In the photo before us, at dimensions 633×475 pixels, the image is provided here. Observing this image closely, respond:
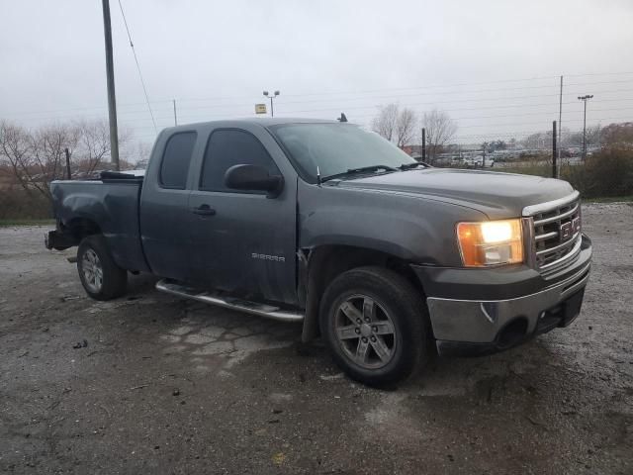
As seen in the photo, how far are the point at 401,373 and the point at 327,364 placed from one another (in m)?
0.80

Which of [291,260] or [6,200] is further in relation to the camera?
[6,200]

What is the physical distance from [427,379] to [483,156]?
11554 millimetres

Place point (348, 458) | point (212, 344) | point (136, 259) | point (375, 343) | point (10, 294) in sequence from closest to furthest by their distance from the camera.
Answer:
1. point (348, 458)
2. point (375, 343)
3. point (212, 344)
4. point (136, 259)
5. point (10, 294)

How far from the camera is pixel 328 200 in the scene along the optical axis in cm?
373

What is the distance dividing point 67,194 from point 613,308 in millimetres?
5837

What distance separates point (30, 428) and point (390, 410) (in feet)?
7.26

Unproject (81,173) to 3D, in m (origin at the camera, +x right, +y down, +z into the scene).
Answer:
(-9.76, -2.65, 22.45)

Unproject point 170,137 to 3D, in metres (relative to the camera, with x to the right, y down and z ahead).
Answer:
(-1.41, -0.97, 5.21)

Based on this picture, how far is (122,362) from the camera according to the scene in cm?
432

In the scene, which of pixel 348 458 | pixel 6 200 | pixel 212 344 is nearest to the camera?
pixel 348 458

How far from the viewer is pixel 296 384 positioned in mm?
3777

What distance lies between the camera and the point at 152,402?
3.60 meters

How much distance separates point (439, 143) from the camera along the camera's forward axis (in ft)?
49.7

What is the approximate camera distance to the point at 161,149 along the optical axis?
5188 mm

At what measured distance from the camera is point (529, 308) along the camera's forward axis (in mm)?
3146

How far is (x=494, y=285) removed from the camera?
3.04 m

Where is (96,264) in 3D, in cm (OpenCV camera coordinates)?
(-245, 30, 602)

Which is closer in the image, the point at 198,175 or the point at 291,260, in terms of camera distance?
the point at 291,260

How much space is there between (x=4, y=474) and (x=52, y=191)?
4300mm

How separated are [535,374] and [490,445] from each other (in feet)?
3.33

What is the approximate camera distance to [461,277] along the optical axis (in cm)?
311

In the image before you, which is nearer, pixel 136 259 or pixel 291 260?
pixel 291 260
